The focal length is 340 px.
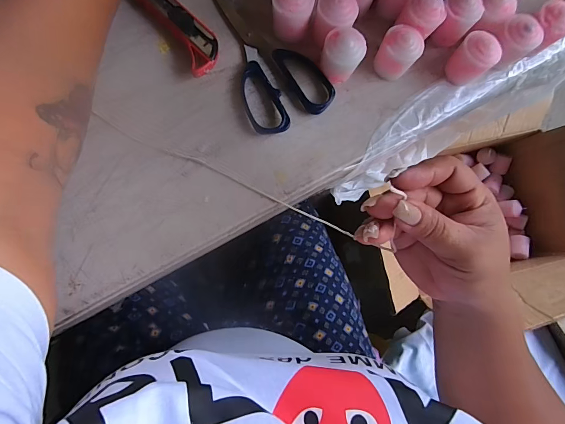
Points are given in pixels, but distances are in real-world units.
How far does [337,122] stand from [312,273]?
8.03 inches

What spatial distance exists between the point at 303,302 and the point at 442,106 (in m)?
0.272

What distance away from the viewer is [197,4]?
34.6 cm

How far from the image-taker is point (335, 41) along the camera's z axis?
1.014ft

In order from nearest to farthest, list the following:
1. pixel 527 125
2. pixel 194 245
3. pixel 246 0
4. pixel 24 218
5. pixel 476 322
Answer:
pixel 24 218
pixel 476 322
pixel 194 245
pixel 246 0
pixel 527 125

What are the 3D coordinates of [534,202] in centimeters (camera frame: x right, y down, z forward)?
(55.3, -2.1, 75.2)

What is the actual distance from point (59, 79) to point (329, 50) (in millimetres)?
214

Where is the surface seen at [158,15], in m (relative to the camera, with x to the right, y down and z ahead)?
(-0.118, -0.188, 0.329)

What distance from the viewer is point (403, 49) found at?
0.316 metres

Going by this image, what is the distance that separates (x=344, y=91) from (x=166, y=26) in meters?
0.182

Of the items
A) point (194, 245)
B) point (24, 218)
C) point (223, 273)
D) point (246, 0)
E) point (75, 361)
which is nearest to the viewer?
point (24, 218)

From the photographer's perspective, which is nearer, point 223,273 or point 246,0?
point 246,0

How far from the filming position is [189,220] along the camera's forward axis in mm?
313

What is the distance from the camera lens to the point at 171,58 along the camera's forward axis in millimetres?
335

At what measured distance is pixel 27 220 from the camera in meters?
0.201

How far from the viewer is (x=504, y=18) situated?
330 millimetres

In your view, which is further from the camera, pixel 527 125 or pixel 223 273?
pixel 527 125

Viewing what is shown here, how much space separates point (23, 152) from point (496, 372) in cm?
35.4

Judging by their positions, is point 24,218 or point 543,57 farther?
point 543,57

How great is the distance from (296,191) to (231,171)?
65 millimetres

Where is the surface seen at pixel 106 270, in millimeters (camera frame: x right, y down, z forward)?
(-154, 51, 300)

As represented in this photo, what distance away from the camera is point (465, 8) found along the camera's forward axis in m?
0.321

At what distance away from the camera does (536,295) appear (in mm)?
576
